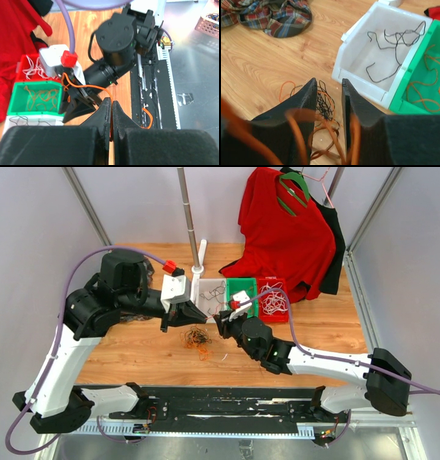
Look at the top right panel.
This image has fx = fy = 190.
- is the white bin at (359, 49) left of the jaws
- no
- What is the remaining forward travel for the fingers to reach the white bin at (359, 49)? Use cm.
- Moving straight along its axis, the tool tip reaches the level of the white bin at (359, 49) after 20 centimetres.
